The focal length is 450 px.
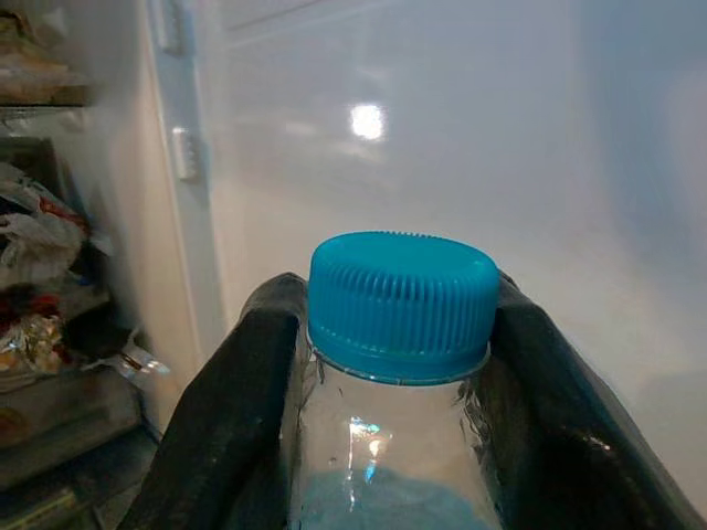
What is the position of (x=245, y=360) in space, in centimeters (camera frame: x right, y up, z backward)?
(-1.5, -1.4, -6.4)

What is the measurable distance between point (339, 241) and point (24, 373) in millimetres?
490

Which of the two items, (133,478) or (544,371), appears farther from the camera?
(133,478)

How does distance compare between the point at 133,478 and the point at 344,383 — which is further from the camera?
the point at 133,478

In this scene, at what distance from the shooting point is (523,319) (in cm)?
7.1

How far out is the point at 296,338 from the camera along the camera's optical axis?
68mm

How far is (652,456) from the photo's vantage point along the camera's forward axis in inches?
2.36

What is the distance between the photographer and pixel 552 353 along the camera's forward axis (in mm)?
64

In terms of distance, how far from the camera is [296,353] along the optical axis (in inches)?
2.64

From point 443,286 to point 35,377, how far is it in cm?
51.4

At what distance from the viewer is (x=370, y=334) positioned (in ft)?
0.211

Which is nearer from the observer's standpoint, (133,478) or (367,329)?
(367,329)

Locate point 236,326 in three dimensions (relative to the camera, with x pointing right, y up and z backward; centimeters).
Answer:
(-1.8, -1.0, -7.0)

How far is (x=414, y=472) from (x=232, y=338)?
0.036 meters

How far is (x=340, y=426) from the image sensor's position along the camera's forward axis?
71 mm

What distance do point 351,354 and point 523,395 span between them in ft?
0.081

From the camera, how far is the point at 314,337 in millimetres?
72

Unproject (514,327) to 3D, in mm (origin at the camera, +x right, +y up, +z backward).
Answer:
(26, -10, -69)

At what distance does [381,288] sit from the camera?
0.063 meters

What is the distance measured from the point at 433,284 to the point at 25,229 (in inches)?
20.21
